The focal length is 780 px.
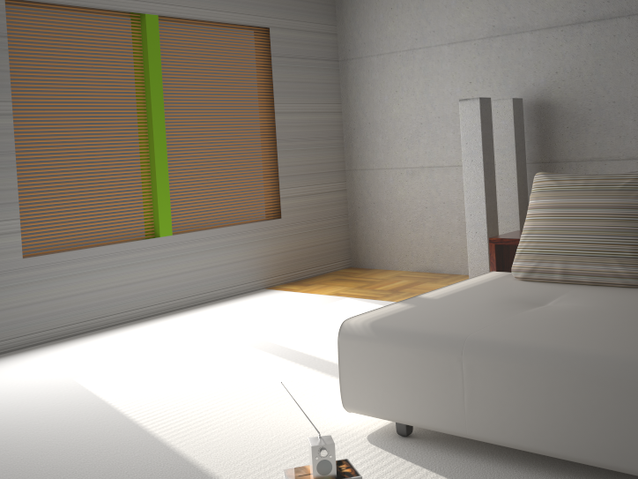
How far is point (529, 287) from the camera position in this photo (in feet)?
14.1

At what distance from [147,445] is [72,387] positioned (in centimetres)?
123

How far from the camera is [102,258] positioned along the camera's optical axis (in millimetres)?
6347

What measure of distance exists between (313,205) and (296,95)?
46.1 inches

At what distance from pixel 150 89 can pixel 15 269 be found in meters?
1.90

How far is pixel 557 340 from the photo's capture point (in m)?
3.15

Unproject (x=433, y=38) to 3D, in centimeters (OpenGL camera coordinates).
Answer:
(116, 203, -772)

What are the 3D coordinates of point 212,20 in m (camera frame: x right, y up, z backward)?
(-0.99, 2.04, -7.13)

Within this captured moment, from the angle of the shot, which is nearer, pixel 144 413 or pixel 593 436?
pixel 593 436

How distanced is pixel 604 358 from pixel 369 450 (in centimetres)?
114

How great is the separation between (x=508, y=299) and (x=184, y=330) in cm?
296

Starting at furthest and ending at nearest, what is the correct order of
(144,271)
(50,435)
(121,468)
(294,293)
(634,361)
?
(294,293) → (144,271) → (50,435) → (121,468) → (634,361)

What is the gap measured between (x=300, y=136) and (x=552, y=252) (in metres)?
4.21

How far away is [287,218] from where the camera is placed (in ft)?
26.2

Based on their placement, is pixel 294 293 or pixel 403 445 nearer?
pixel 403 445

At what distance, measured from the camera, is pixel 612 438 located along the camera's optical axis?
2.93 meters

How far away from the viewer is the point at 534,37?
7029 millimetres

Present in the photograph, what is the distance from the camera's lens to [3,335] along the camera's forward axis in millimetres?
5749

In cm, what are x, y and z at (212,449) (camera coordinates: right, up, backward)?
(-49, -95, -367)

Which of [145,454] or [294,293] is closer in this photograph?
[145,454]

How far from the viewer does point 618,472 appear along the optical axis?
3.16 m

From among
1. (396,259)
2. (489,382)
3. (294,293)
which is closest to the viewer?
(489,382)

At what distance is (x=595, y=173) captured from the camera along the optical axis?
6.85 meters
